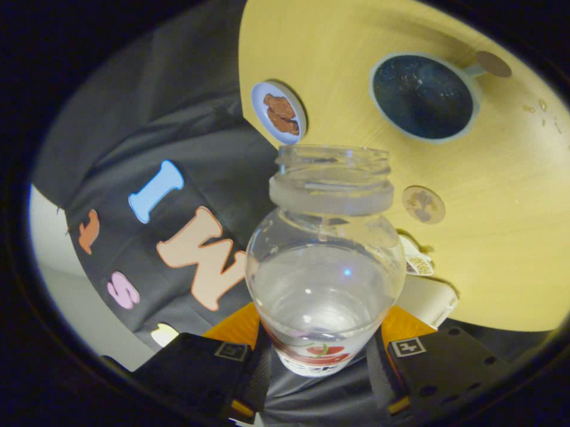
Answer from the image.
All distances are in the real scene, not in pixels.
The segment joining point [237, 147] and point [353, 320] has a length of 78cm.
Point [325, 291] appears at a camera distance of 6cm.
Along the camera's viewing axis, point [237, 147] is 72cm out.
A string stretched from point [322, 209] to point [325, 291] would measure 3cm.
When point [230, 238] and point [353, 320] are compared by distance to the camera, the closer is point [353, 320].
